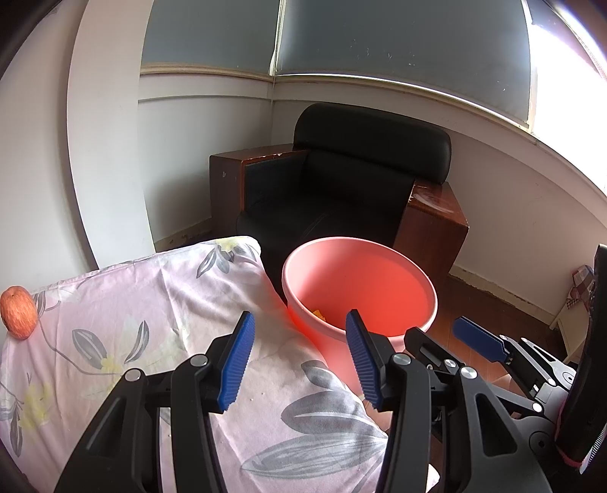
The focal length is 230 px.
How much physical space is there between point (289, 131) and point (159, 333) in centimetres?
150.9

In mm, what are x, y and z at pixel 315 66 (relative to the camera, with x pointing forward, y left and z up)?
(1067, -83, 1159)

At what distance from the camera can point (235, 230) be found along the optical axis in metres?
0.891

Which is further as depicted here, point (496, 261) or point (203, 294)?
point (496, 261)

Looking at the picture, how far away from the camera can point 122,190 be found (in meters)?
0.634

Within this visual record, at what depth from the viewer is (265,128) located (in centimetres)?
142.3

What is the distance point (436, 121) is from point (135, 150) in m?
1.327

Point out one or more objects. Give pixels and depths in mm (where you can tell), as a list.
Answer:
- apple [19, 317]
- floral bed [159, 303]: 277 mm

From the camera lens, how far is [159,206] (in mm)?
1029

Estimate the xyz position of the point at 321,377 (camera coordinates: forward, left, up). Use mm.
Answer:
(216, -20, -122)

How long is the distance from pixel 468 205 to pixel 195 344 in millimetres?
1333

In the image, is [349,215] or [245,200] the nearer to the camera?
[245,200]

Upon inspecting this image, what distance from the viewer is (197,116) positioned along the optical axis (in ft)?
3.170

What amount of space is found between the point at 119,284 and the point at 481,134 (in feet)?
4.664

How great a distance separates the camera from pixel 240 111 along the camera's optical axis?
1178mm

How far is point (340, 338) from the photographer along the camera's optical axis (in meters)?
0.229

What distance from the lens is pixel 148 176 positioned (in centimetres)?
90.5

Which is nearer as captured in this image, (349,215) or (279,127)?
(349,215)
